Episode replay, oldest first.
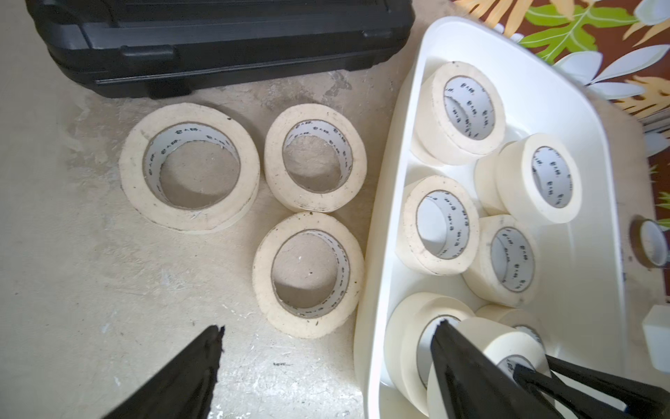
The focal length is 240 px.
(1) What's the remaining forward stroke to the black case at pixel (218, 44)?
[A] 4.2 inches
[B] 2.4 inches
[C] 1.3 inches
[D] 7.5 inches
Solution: D
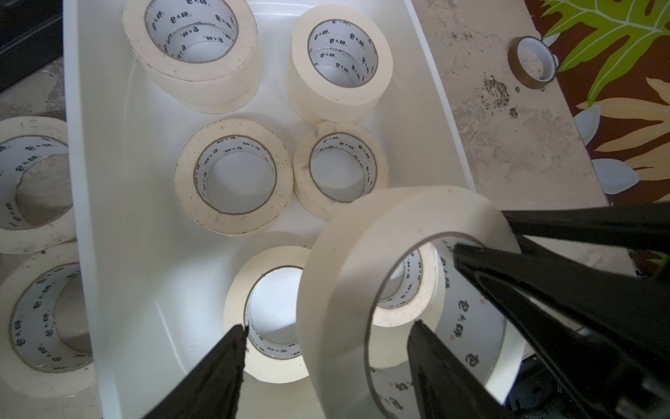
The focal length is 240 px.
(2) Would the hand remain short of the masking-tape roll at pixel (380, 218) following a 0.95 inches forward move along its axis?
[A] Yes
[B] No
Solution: B
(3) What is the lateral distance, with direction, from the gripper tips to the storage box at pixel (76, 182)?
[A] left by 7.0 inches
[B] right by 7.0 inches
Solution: A
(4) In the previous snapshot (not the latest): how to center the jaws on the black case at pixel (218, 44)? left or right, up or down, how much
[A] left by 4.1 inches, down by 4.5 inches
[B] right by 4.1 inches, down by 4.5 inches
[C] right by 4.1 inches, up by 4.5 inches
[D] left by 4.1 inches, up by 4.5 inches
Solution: D
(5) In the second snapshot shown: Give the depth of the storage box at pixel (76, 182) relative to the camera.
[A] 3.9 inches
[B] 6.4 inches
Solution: B
